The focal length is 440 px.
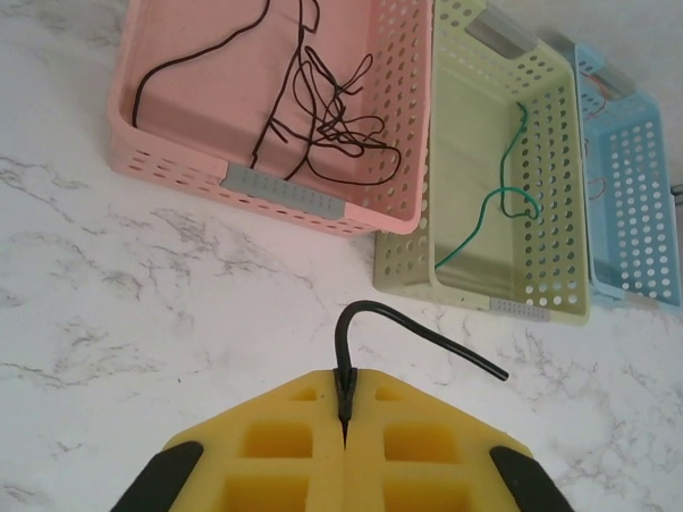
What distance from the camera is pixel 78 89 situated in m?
0.291

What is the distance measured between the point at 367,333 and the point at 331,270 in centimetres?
6.2

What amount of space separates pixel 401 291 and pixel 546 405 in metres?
0.256

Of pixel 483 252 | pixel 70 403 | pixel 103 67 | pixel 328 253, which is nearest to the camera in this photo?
pixel 70 403

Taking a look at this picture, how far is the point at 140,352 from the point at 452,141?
14.47 inches

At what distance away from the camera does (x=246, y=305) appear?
327mm

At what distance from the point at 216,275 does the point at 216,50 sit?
0.580 feet

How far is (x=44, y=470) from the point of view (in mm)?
246

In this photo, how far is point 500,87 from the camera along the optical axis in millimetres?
521

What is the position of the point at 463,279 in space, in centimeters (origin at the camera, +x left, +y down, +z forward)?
(-12.5, 2.4, 45.3)

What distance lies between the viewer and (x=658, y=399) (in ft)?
2.078

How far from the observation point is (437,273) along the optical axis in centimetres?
43.5

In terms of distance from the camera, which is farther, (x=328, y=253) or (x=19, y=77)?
(x=328, y=253)

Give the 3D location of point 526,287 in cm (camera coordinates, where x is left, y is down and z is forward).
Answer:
(-20.2, 3.5, 48.0)

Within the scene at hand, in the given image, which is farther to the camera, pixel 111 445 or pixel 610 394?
pixel 610 394

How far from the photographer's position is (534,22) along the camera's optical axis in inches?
21.14

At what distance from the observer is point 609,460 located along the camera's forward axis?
0.543 metres
